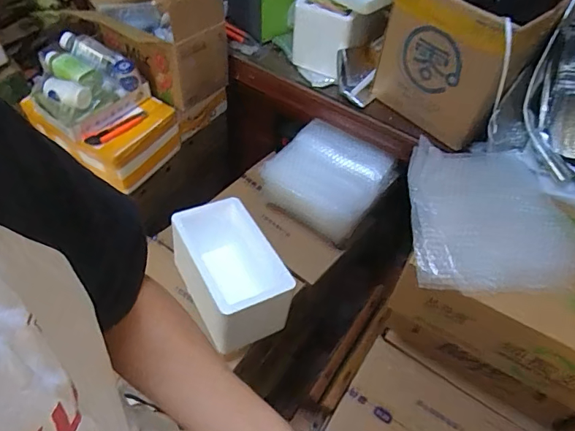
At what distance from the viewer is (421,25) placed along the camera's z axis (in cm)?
89.5

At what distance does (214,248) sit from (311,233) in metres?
0.27

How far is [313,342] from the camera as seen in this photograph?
130.5 centimetres

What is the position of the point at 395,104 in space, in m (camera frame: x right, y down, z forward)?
(0.250, -0.257, 1.046)

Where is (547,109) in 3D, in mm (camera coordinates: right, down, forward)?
(532, -218, 935)

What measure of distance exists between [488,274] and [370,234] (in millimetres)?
668

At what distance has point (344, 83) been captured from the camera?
1.06 metres

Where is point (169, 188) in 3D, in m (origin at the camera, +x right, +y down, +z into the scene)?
(-0.374, -0.087, 1.407)

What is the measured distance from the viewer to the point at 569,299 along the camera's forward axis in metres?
0.72

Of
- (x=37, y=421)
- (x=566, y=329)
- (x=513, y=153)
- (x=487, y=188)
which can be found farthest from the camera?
(x=513, y=153)

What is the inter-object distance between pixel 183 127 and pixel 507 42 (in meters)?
0.77

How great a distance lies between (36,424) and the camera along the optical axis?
0.22m

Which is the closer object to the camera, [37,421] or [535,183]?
[37,421]

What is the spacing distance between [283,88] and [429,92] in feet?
1.22

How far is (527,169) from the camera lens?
2.992ft

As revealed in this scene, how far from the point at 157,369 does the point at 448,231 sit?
0.57m

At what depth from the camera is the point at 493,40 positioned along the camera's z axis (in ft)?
2.67

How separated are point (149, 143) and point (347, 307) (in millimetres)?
722

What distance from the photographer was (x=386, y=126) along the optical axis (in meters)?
1.06

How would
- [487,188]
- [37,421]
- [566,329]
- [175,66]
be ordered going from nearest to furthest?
[37,421] → [566,329] → [487,188] → [175,66]

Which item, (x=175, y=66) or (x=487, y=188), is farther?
(x=175, y=66)

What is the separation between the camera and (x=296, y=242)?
3.758ft
